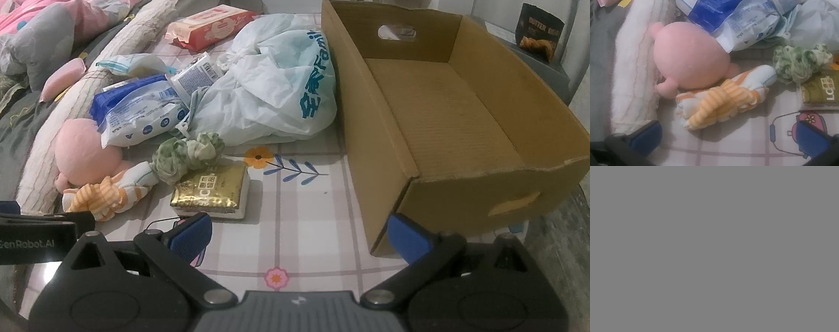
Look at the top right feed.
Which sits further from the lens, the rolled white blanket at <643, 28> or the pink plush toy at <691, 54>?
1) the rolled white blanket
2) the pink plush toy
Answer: 1) the rolled white blanket
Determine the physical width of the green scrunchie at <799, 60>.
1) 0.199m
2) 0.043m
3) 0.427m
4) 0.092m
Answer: 2) 0.043m
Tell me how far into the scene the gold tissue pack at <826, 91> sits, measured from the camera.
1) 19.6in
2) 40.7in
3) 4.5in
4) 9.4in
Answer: 4) 9.4in
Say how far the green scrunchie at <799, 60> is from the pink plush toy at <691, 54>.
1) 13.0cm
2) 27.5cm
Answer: 1) 13.0cm
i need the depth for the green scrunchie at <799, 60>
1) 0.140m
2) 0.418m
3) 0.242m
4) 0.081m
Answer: 3) 0.242m
